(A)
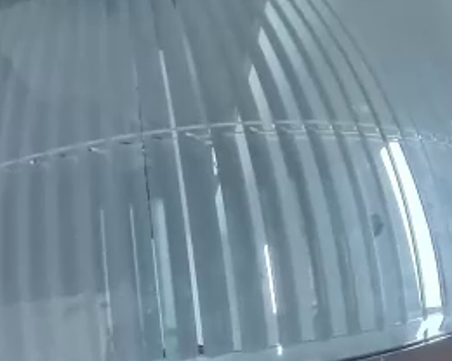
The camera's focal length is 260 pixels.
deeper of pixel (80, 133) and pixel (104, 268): Pixel (80, 133)
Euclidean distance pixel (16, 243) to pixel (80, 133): 0.08 m
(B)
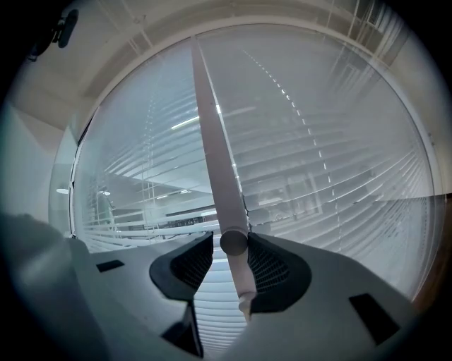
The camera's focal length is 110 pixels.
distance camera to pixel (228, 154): 0.13 m
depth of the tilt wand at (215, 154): 0.14 m
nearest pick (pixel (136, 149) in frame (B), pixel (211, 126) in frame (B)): Pixel (211, 126) in frame (B)
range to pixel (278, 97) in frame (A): 0.20 m
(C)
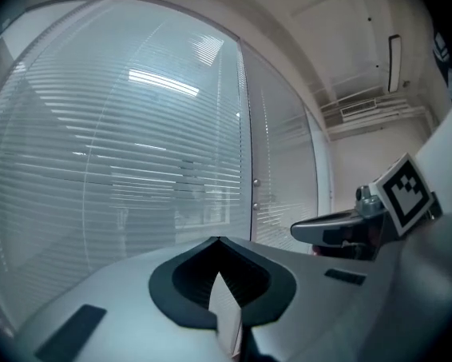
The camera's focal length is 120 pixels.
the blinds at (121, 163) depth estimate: 0.22 m
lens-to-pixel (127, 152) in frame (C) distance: 0.23 m
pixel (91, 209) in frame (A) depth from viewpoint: 0.13 m
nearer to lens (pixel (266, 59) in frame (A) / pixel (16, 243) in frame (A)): Pixel (16, 243) in frame (A)
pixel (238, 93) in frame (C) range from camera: 0.49 m
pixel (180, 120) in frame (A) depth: 0.18 m
